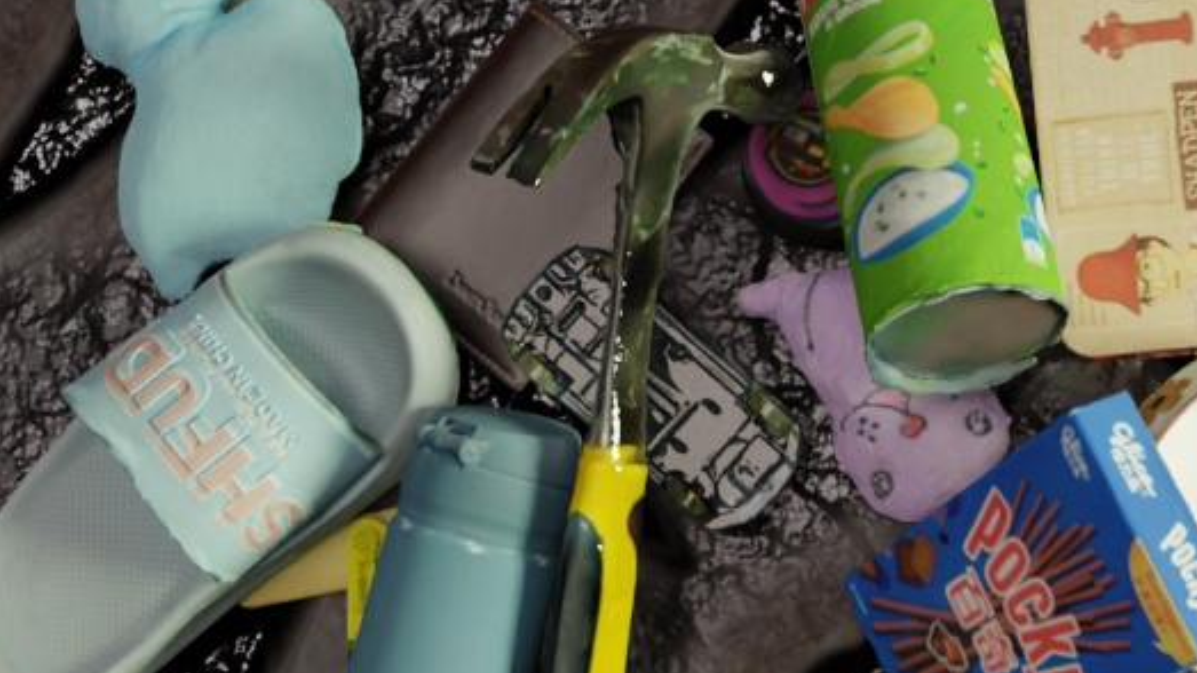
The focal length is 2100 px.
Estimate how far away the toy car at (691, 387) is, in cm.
76.5
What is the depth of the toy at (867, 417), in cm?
75.2
